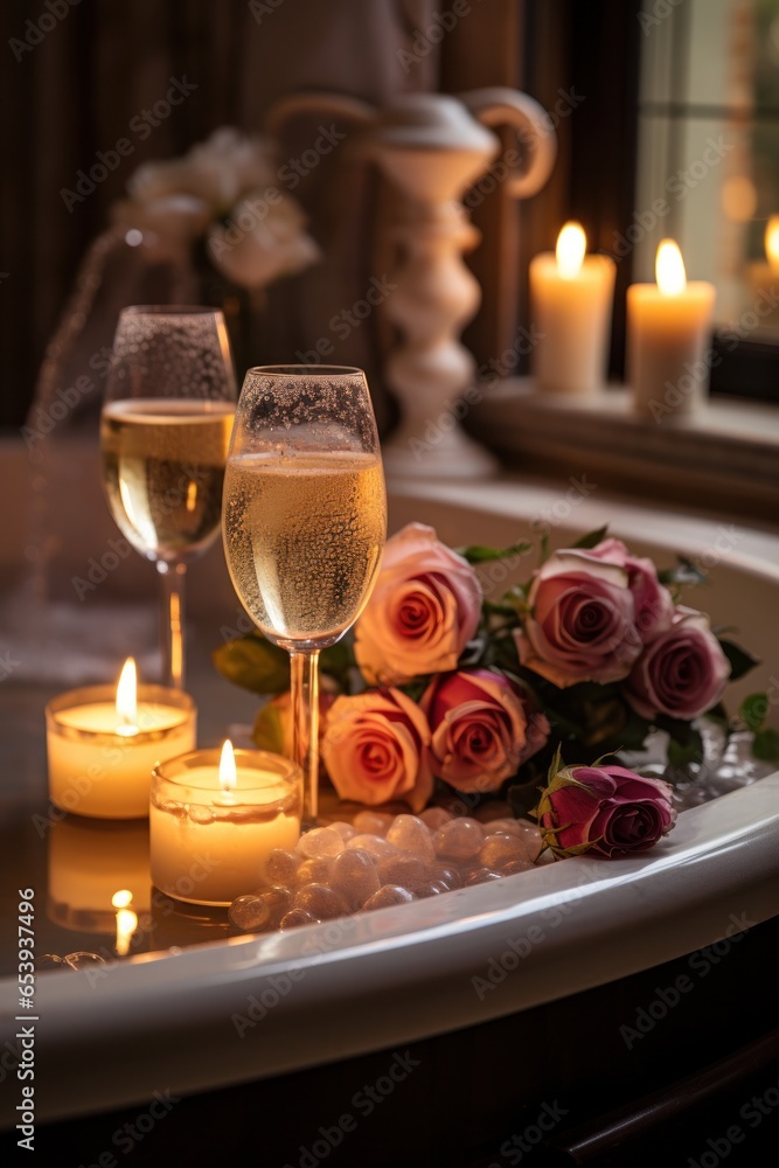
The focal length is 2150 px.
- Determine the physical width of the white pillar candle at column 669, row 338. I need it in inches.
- 2.3in
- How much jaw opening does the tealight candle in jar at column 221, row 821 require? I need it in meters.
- 0.062m
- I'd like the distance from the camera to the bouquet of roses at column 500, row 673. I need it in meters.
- 1.027m
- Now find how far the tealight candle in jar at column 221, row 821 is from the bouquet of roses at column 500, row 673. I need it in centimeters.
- 16.5cm
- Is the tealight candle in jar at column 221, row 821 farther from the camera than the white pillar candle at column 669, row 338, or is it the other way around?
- The white pillar candle
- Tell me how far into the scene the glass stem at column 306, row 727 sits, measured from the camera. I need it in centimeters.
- 99.4cm
